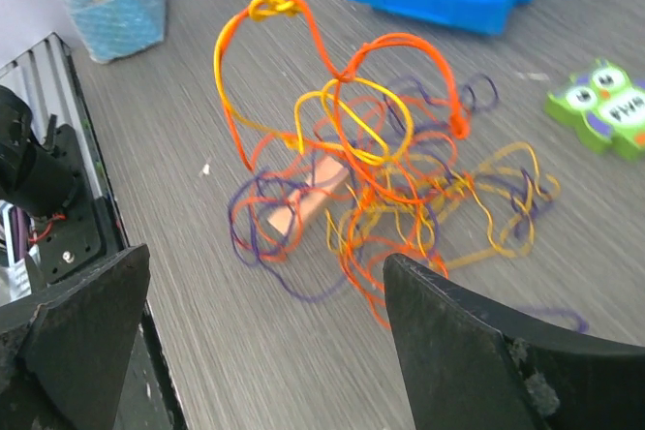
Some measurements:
Q1. how far left-right is the small wooden block seen at 331,173 relative to the hand
(in centimeters)
A1. right 5.1 centimetres

Q2. Should you shift left or right to be lined up with the owl block seen at 619,110?
A2. right

Q3. please estimate depth for the owl block seen at 619,110
(in centimeters)
A3. 28.2 centimetres

